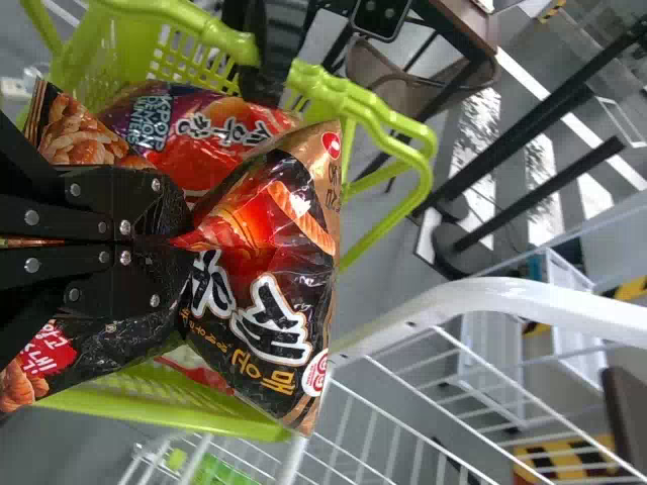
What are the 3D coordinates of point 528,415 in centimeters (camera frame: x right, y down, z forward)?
(85.2, 75.0, 168.0)

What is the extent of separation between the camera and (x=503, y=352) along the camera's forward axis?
1.777 meters

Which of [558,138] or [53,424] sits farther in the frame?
[558,138]

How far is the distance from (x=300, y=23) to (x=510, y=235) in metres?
2.600

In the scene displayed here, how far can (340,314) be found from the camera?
1549 mm

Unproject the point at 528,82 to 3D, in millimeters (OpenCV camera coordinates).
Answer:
(2245, -1777, 4432)

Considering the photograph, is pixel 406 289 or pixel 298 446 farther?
pixel 406 289

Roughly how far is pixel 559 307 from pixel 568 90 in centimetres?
162.4

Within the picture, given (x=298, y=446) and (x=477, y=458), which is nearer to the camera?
(x=298, y=446)

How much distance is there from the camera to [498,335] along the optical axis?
5.970ft

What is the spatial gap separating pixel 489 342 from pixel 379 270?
23.14 inches

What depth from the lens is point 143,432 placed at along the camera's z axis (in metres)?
0.980

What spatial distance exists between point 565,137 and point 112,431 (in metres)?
4.691

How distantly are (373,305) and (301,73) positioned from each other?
150.7 cm

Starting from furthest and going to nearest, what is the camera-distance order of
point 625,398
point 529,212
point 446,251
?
point 529,212, point 446,251, point 625,398

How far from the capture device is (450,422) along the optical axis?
160.7 centimetres

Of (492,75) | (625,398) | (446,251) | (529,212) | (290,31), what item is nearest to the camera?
(290,31)

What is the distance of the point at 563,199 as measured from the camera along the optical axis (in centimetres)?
328.5

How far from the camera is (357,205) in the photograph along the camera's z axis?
190.6 centimetres

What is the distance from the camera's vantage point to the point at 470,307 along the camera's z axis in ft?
0.707

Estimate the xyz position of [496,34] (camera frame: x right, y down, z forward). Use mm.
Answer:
(444, -542, 1038)

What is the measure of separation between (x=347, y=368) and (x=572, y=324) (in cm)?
135.5

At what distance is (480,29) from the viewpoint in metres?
0.971
